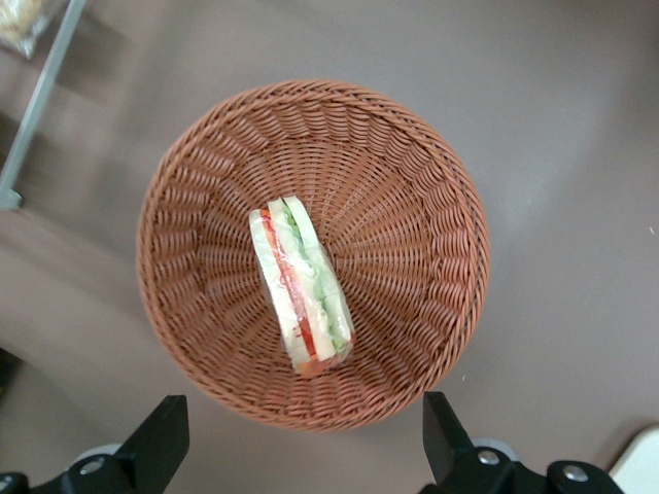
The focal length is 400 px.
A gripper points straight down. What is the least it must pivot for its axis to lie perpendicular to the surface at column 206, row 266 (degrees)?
Around 8°
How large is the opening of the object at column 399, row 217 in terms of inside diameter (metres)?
Around 0.274 m
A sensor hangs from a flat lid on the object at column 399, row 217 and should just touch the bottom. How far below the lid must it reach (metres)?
Around 0.044 m
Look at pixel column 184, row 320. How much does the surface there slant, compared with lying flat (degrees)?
Around 63°
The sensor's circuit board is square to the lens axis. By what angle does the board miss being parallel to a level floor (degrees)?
Around 7°
